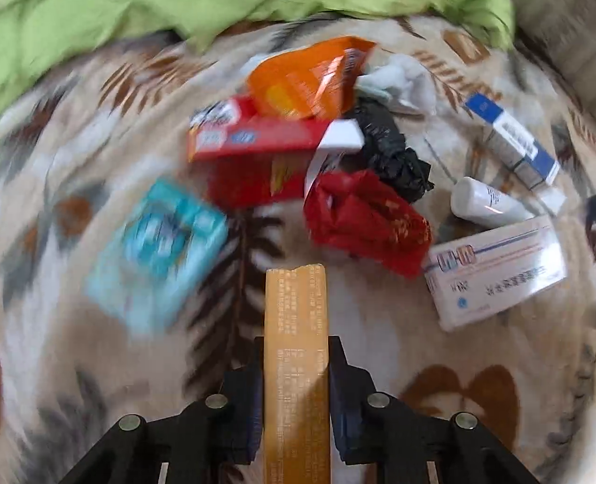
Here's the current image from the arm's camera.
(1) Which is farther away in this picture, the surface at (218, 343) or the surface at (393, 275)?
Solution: The surface at (393, 275).
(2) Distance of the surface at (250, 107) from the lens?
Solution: 0.174 metres.
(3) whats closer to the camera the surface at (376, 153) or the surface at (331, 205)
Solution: The surface at (331, 205).
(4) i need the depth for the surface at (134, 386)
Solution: 0.126 metres.
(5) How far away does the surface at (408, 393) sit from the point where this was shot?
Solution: 0.135 metres.
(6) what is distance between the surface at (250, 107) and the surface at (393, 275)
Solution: 0.139 metres.
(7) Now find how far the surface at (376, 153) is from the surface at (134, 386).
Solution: 0.197 metres.
